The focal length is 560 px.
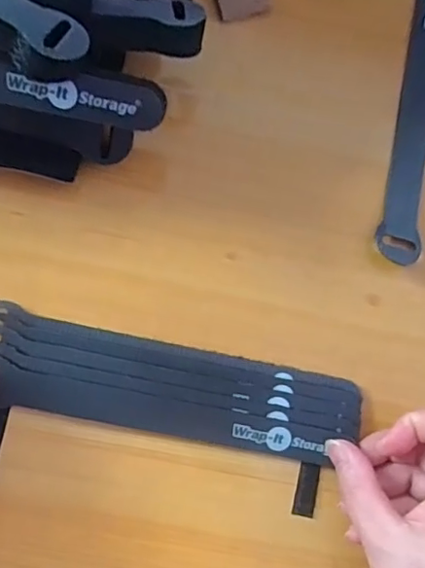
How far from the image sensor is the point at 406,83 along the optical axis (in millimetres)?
342

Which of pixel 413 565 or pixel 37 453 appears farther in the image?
pixel 37 453

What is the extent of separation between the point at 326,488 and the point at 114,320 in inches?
5.61

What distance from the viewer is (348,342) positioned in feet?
0.997

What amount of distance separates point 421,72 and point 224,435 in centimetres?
23.8

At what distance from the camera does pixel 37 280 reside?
0.964 ft

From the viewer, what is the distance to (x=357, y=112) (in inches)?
13.21

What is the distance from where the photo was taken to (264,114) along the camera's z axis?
1.076ft

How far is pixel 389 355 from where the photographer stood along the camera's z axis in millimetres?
307

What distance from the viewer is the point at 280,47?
34.1cm

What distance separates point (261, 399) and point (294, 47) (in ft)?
0.670

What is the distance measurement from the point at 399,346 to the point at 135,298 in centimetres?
14.6

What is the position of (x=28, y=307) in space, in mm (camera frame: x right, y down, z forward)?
(-95, 13, 289)

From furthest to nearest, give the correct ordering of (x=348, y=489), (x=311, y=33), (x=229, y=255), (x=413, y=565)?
(x=311, y=33) > (x=229, y=255) > (x=348, y=489) > (x=413, y=565)

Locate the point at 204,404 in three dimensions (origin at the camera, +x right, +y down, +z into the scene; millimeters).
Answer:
(-4, 62, 286)

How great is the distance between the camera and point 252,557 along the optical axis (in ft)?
0.911

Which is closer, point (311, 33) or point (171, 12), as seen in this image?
point (171, 12)

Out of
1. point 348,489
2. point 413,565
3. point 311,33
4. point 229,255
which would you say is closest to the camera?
point 413,565

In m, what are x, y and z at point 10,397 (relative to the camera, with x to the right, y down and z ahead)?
(-0.102, 0.057, 0.278)

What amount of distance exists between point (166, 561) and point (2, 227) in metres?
0.194

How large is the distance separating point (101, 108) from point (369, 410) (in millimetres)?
203

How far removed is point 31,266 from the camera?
295 mm
